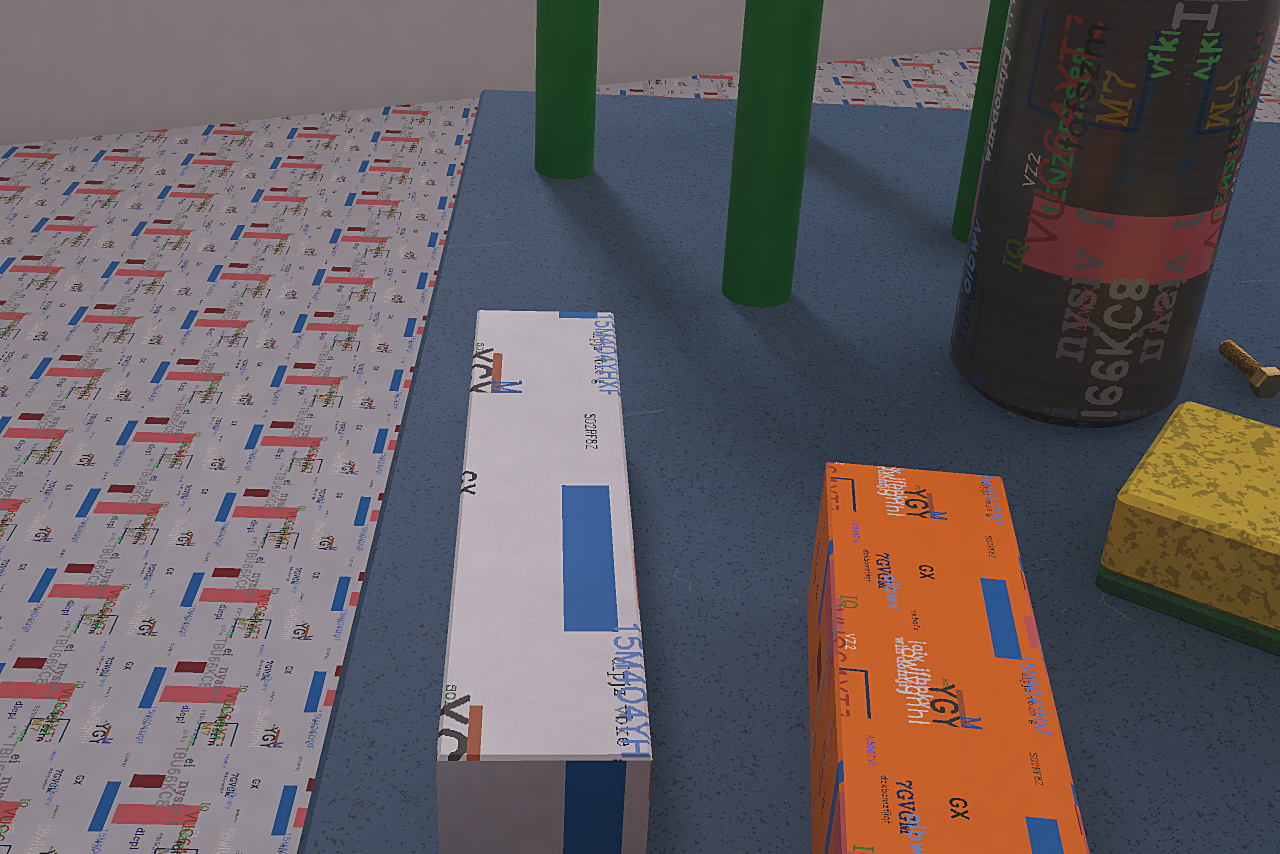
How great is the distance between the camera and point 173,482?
1.969m

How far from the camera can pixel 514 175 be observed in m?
0.618

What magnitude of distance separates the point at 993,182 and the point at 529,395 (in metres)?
0.160

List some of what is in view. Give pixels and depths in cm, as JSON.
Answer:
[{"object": "bolt", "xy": [1252, 370], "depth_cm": 48.3}]

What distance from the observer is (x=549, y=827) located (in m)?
0.278

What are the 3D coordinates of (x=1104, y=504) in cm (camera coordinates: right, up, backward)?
(13.3, -2.2, -41.9)

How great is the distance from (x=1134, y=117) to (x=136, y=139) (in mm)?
2970

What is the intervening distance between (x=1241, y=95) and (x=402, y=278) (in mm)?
2231

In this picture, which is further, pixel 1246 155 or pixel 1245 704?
pixel 1246 155

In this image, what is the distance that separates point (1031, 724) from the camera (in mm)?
273

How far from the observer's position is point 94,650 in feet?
5.467

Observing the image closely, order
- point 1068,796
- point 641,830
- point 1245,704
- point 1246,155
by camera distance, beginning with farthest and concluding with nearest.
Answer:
point 1246,155
point 1245,704
point 641,830
point 1068,796

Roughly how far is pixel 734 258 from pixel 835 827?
0.288 meters

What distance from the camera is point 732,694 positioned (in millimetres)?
341

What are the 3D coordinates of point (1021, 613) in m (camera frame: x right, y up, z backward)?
(0.079, -0.039, -0.302)

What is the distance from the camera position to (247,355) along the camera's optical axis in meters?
2.284

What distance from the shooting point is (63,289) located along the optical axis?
2.450m

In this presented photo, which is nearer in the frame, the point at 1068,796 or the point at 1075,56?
the point at 1068,796
